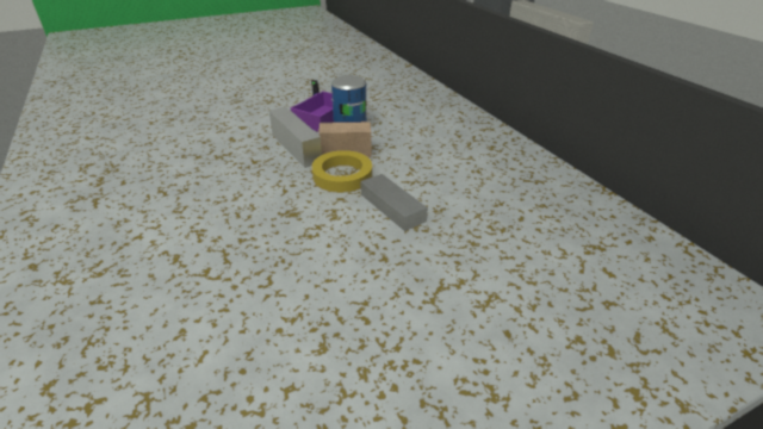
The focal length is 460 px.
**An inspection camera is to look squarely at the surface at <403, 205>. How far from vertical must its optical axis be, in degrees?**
1 deg

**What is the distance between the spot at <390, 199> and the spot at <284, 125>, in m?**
0.303 metres

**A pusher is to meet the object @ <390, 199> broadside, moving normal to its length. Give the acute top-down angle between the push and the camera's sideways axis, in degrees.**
35 deg

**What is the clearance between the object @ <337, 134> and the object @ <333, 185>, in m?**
0.011 metres

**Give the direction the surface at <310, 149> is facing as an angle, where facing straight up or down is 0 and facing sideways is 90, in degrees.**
90 deg

